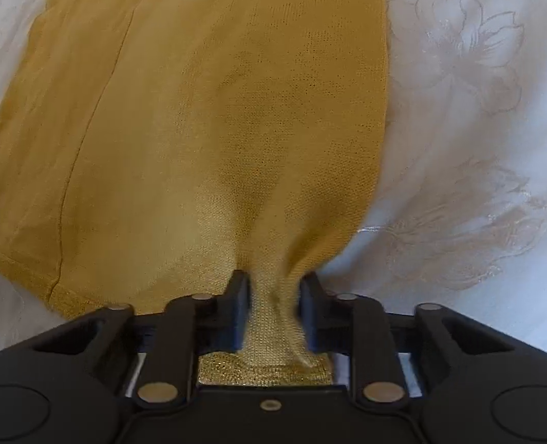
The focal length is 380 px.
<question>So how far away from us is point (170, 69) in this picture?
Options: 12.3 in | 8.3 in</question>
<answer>8.3 in</answer>
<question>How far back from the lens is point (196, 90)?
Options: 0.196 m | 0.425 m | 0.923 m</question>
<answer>0.196 m</answer>
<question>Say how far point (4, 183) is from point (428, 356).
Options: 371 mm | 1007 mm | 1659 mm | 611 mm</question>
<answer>371 mm</answer>
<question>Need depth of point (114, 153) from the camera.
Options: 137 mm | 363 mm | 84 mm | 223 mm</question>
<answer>223 mm</answer>
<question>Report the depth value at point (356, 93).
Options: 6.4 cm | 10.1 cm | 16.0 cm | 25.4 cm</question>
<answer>16.0 cm</answer>
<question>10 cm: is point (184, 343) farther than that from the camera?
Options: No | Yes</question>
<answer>No</answer>
